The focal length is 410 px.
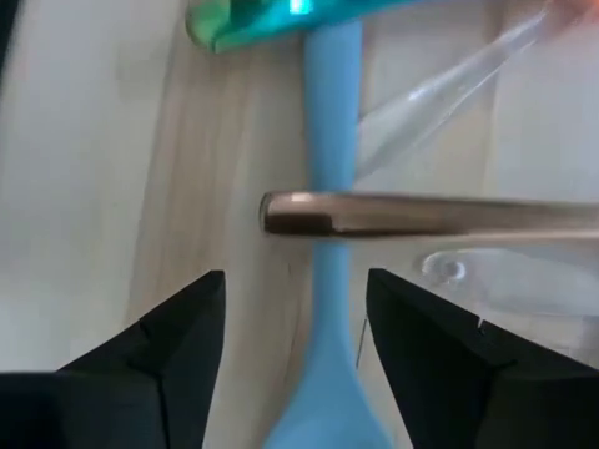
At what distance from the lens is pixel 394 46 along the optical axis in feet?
0.506

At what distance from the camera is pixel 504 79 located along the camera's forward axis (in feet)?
0.507

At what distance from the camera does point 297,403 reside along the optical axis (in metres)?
0.133

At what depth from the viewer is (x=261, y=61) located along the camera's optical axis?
0.152 m

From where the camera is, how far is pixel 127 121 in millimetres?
148

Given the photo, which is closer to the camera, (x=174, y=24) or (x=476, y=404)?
(x=476, y=404)

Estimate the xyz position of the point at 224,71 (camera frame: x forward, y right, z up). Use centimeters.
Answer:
(15.1, -2.8, 5.7)

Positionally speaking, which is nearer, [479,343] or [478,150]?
[479,343]

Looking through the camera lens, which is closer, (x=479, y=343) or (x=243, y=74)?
(x=479, y=343)

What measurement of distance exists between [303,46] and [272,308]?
3.80 inches

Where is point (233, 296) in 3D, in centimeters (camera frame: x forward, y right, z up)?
(14.4, -2.3, -2.6)

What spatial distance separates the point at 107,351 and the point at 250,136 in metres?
0.102

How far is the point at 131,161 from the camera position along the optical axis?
0.147 m

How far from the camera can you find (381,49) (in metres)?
0.154

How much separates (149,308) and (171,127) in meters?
0.067

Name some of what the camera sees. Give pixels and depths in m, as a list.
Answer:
- copper stick (432,217): 0.127 m

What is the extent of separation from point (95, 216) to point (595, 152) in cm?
18.3

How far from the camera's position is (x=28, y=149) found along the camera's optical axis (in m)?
0.146
